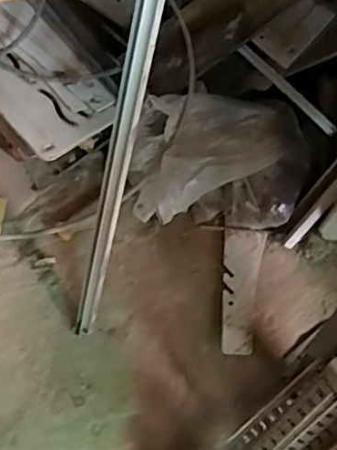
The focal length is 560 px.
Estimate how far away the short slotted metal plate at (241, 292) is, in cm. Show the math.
Opposite edges: (246, 229), (231, 356)
True span ≈ 15.7 cm
Span in pixels = √((246 − 231)² + (356 − 229)²) = 128 px
Depth = focal length × true span ÷ span in pixels = 560 × 15.7 ÷ 128 = 68.7 cm
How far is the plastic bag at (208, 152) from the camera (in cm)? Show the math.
Opposite edges: (130, 165), (309, 165)
True span ≈ 22.4 cm
Span in pixels = 309 − 130 = 179 px
Depth = focal length × true span ÷ span in pixels = 560 × 22.4 ÷ 179 = 70.1 cm
